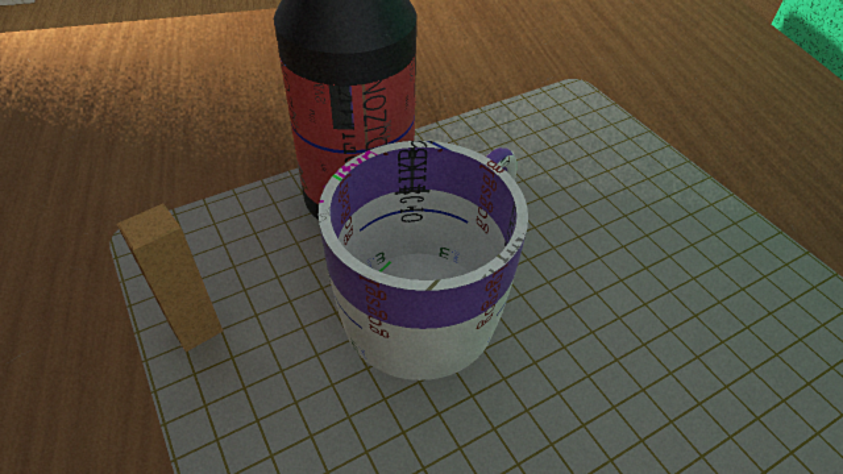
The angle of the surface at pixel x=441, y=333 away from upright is 3°.
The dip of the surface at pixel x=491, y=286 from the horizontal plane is 89°.
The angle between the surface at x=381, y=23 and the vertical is 33°.
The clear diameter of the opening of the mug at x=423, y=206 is 8.1cm.
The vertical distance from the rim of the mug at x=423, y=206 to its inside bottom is 7.4cm.
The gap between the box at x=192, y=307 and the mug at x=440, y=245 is 5.7cm.
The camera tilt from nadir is 42°.
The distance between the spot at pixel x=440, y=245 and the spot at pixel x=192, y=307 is 13.2cm.
